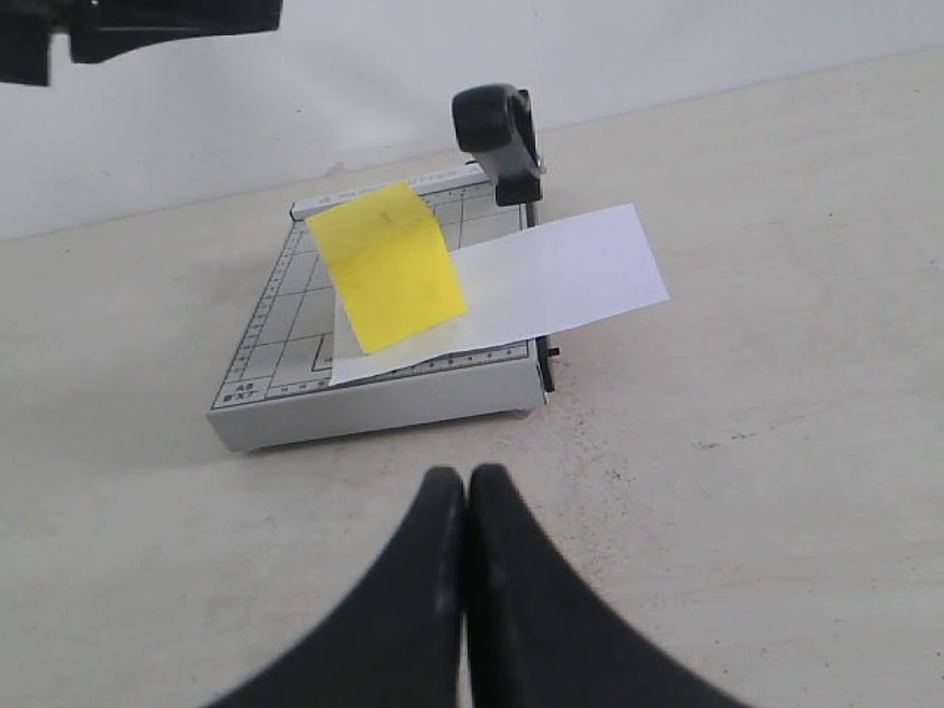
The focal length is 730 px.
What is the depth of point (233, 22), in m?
0.27
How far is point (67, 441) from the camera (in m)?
0.46
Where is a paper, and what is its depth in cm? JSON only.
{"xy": [381, 244], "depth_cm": 36.2}
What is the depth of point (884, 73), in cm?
58.0
